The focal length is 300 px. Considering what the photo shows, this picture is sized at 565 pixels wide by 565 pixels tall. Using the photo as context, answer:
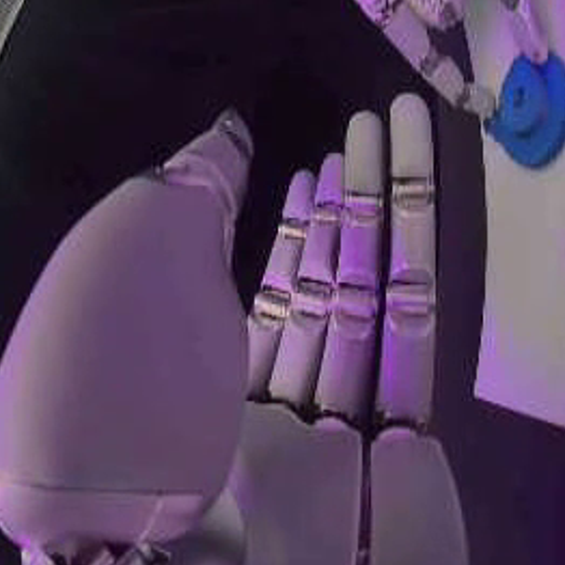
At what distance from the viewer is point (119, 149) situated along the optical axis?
591 millimetres

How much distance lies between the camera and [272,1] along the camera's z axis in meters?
0.620

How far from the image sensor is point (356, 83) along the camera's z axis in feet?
1.944

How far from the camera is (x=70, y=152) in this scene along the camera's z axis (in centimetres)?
59.1

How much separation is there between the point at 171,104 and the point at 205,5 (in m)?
0.278

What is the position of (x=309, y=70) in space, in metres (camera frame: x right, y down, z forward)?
(0.078, -0.382, 0.598)

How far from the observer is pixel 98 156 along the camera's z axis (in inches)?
23.23

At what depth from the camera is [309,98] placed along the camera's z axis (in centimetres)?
59.2

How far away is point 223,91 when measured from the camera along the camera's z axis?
1.970ft

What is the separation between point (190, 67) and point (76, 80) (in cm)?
37.9

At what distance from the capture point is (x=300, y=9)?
2.018ft

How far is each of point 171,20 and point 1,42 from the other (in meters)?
0.864

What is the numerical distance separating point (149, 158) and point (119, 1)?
532 millimetres

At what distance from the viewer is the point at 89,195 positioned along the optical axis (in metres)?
0.580

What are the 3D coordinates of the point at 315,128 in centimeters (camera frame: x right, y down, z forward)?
(7.9, -25.8, 58.8)

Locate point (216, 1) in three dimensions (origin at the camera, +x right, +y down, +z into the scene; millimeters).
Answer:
(-149, -614, 626)

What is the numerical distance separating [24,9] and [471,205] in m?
1.583

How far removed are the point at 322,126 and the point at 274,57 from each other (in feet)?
0.609
